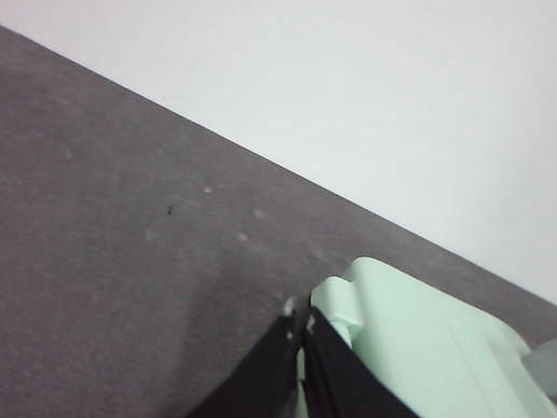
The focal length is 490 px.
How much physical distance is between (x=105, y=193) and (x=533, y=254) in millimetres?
717

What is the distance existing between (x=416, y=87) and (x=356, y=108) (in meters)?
0.091

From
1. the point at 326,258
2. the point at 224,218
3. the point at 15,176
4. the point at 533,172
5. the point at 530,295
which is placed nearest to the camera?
the point at 15,176

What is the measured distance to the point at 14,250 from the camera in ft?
1.070

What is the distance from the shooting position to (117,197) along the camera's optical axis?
1.446 feet

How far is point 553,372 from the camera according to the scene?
1.056ft

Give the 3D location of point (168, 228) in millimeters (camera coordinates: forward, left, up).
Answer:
(439, 97, -18)

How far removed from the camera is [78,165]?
0.453m

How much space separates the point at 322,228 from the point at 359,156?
7.07 inches

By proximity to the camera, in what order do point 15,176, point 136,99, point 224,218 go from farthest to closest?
point 136,99, point 224,218, point 15,176

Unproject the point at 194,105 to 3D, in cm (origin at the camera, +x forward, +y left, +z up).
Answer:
(70.7, 12.0, 14.9)

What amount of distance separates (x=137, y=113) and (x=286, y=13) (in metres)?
0.237

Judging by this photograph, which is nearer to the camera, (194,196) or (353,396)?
(353,396)

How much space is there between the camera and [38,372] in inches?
10.36

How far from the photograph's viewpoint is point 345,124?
723mm

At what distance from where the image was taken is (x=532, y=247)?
824 millimetres

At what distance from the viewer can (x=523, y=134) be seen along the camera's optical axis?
0.735 m

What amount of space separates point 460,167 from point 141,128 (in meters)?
0.479

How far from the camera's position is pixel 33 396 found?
25.0cm

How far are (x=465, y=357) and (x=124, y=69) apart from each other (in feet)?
1.885

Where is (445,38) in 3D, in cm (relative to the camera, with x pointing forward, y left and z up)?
(67.3, -23.3, 23.8)

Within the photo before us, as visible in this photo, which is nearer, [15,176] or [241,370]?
[241,370]

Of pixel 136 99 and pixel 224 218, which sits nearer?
pixel 224 218
